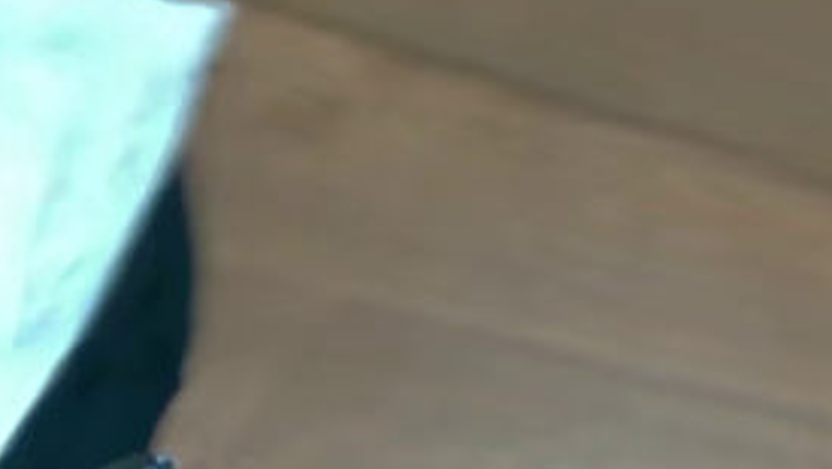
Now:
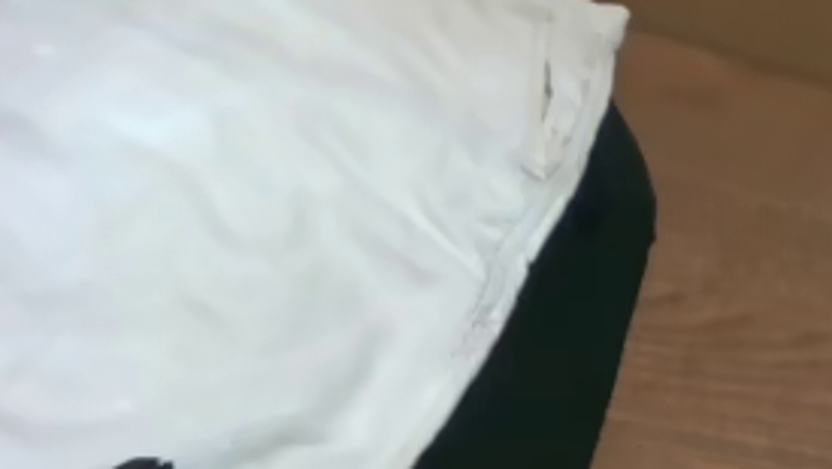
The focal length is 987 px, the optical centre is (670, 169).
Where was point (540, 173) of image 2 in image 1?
[13, 341]
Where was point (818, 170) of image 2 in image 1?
[429, 231]
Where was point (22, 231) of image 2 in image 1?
out of view
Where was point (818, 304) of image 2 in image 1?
[371, 457]
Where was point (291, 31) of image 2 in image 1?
out of view
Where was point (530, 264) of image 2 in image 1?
out of view
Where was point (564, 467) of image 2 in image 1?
out of view
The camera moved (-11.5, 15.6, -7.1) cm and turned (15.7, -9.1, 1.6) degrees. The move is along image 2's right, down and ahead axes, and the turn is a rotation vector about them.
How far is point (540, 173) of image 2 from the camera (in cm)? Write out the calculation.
In image 1: (13, 341)
Lens distortion: too large to triangulate
Depth ≈ 40.9 cm
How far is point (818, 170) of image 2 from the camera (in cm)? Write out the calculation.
In image 1: (429, 231)
Lens distortion: small
Without the rotation = (429, 231) rotated by (-15.7, 9.1, -1.6) degrees = (588, 514)
Parallax in y = 514 - 170 = 344 px
Pixels from centre = 514 - 169 = 345 px
Depth = (focal length · move down - pixels from centre · move ahead) / parallax = (987 · 15.6 - 345 · (-7.1)) / 344 = (15397.2 - (-2449.5)) / 344 = 17846.7 / 344 = 51.9 cm
